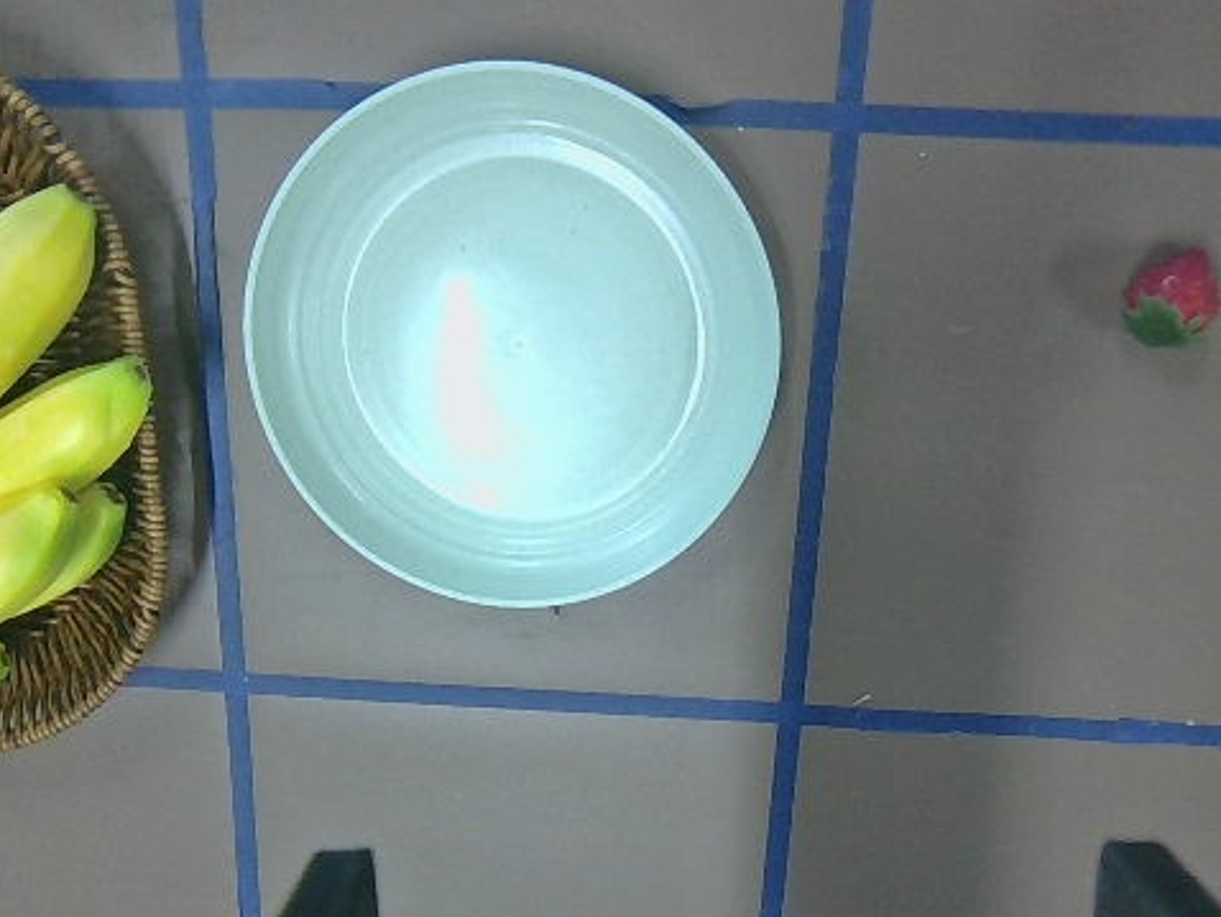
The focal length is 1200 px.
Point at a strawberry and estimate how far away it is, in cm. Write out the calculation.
Pixel: (1171, 302)
Edge pixels: (1156, 263), (1189, 340)
Size in the image = sqrt((1189 - 1156)**2 + (340 - 263)**2) = 84 px
Real size ~ 3.0 cm
Depth = focal length * real size / size in the image = 1200 * 3.0 / 84 = 42.9 cm
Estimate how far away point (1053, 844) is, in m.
0.520
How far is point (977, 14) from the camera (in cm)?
41.8
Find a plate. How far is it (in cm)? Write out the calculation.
Pixel: (512, 320)
Edge pixels: (513, 62), (513, 606)
Size in the image = 606 - 62 = 544 px
Real size ~ 19.7 cm
Depth = focal length * real size / size in the image = 1200 * 19.7 / 544 = 43.5 cm
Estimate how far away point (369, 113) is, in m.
0.413
